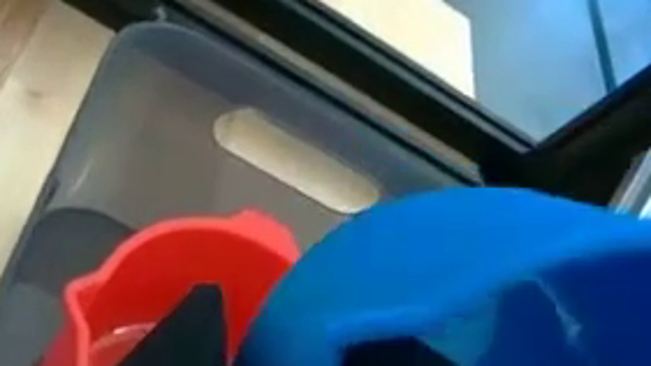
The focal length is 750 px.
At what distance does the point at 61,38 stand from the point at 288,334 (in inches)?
9.02

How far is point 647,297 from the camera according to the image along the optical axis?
12.0cm

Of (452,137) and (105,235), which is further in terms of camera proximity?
(452,137)

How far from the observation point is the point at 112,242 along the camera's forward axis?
0.813 ft

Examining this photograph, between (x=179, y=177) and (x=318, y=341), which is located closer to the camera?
(x=318, y=341)

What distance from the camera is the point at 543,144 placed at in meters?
0.36

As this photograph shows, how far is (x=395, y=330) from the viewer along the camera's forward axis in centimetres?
8.7

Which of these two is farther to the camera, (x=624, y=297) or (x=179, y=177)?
(x=179, y=177)

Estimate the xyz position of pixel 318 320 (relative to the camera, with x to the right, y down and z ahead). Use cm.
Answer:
(-0.1, 1.6, 9.0)

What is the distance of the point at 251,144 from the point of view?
31.7 centimetres

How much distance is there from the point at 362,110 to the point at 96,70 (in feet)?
0.40

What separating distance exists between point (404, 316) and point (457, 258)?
11 millimetres

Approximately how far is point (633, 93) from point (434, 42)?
157 mm

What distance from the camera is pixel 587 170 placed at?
0.34 metres

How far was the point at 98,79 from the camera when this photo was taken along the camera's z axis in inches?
10.97

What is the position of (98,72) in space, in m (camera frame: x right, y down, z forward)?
(-0.087, -0.043, 0.279)

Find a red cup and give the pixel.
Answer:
[151,299]

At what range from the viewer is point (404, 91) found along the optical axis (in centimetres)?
38.1
